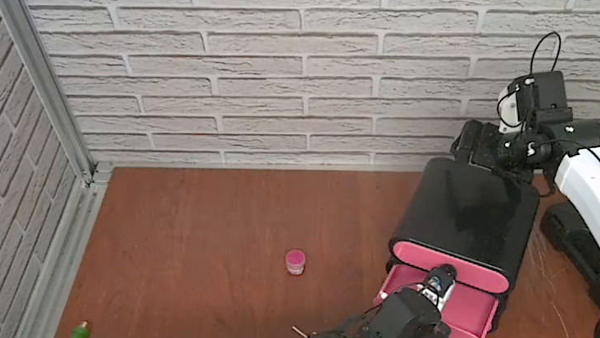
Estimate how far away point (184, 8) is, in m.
0.996
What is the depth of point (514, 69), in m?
1.089
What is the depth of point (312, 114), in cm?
116.1
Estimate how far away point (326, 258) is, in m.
1.087
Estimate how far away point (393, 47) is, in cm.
105.5
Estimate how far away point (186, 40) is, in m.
1.042
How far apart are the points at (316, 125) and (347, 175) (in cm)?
12.4
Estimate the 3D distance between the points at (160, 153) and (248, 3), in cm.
40.6
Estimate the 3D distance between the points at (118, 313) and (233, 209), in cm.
29.2
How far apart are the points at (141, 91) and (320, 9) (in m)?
0.382
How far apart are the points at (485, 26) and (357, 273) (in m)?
0.484
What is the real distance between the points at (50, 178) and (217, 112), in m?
0.344
